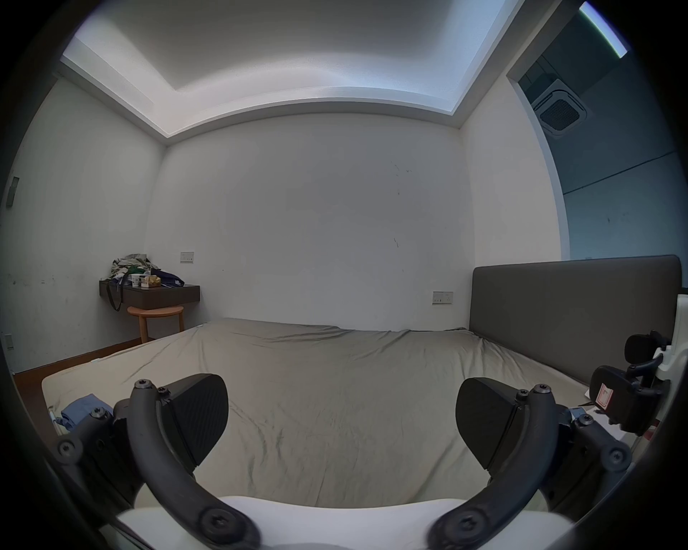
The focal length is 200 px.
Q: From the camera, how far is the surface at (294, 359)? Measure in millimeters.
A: 875
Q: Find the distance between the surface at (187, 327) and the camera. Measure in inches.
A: 59.5
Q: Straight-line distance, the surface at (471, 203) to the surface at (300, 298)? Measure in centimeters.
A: 160.1
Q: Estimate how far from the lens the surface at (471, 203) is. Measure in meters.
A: 1.439
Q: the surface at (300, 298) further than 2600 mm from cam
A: No
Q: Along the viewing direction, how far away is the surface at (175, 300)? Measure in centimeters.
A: 118.8
